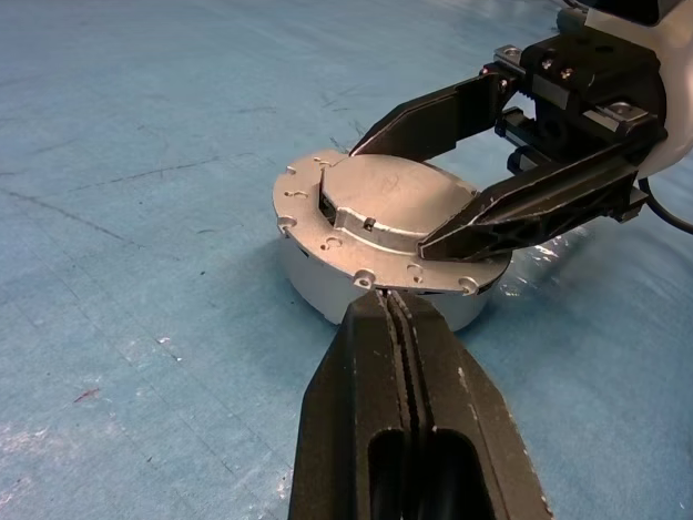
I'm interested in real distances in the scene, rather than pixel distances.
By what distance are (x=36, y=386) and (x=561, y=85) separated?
0.210 m

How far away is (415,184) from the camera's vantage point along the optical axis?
0.171m

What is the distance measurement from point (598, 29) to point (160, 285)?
19.9 centimetres

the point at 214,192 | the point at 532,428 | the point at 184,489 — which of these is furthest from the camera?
the point at 214,192

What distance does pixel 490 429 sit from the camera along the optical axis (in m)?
0.061

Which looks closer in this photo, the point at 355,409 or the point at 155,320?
the point at 355,409

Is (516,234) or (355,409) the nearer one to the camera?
(355,409)

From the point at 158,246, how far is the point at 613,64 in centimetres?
19.5

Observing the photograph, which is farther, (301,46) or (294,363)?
(301,46)

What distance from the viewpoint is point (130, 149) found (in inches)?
10.28

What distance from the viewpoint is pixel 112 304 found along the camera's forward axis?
174 mm

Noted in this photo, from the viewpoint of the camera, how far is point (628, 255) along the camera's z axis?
0.862ft

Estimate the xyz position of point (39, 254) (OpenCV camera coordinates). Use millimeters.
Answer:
(-133, -2, 188)

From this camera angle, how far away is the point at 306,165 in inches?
7.37

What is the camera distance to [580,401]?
0.586 feet

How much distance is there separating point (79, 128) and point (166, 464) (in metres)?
0.229

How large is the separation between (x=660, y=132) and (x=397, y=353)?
13.9cm

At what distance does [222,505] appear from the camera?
0.416ft

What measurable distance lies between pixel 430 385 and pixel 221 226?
0.174 metres

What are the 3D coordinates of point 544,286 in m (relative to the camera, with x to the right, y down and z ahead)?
(0.104, 0.014, 0.228)

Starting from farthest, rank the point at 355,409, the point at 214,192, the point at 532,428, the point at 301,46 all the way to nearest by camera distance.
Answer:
the point at 301,46, the point at 214,192, the point at 532,428, the point at 355,409

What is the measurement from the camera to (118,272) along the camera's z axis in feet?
0.612

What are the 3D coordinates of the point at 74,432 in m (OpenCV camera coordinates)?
(-0.085, 0.054, 0.136)
